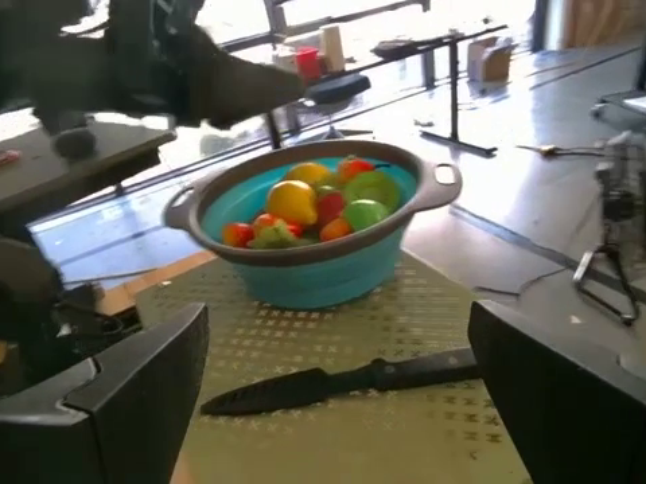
Operator: Is the blue bowl located at (x=314, y=276)'s width under 9 cm?
Robot: Nope
Operator: Report the depth value at the fruit located at (x=290, y=206). Answer in centimetres. No need to be exact. Just the number.
Robot: 35
Operator: Let me know the depth of the black-handled knife located at (x=302, y=389). Answer in centimetres. No need to be exact. Just the number.
Robot: 28
